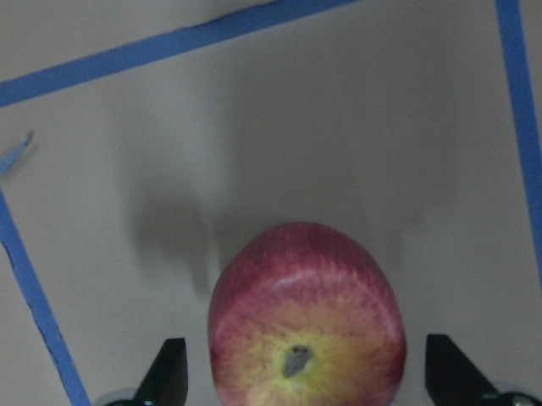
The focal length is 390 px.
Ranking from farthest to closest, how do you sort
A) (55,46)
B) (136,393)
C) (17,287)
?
(17,287) > (55,46) > (136,393)

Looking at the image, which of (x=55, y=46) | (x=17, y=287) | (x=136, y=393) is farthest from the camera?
(x=17, y=287)

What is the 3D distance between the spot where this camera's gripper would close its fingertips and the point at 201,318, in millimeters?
59

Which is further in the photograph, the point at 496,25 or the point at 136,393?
the point at 496,25

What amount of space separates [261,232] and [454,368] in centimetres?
9.7

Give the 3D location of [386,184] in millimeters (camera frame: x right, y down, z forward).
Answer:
(52, -9, 181)

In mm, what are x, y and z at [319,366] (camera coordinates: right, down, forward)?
(15, 51, 123)

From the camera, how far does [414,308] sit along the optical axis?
0.635 feet

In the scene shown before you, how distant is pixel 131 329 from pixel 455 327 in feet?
0.528

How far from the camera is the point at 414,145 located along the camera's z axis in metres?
0.178

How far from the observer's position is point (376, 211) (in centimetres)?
18.4

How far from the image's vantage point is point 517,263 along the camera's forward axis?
190 millimetres

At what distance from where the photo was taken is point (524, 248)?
0.617 ft

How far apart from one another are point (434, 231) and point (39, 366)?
0.206 m

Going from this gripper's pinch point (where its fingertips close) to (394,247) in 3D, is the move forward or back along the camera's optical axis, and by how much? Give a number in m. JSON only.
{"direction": "forward", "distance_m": 0.027}

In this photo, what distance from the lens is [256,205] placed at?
183mm

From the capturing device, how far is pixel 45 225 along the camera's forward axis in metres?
0.183

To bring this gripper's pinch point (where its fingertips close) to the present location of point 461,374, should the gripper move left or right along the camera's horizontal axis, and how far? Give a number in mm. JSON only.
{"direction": "right", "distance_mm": 44}

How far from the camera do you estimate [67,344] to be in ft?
0.639

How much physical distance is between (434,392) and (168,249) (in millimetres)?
126

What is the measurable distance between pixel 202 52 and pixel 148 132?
42 mm

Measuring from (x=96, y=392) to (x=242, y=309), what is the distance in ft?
0.424

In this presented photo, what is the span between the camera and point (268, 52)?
0.169 meters

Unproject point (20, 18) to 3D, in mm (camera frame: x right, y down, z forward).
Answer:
(-106, -79, 164)

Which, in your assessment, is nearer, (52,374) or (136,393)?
(136,393)

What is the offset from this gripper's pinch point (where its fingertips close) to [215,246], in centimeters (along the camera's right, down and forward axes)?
(-4.0, -3.7, 2.7)

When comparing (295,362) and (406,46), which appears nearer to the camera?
(295,362)
